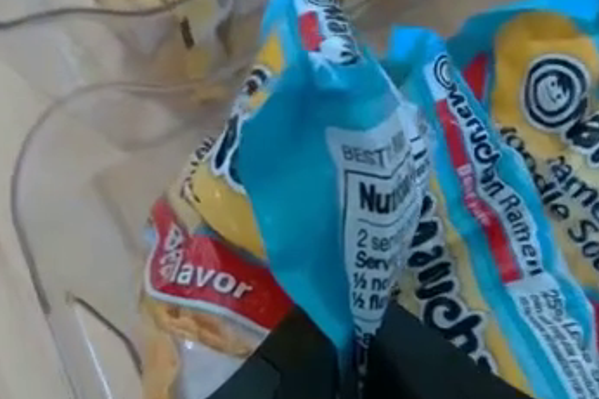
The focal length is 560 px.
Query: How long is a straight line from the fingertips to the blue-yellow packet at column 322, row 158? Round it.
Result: 4 centimetres from the fingertips.
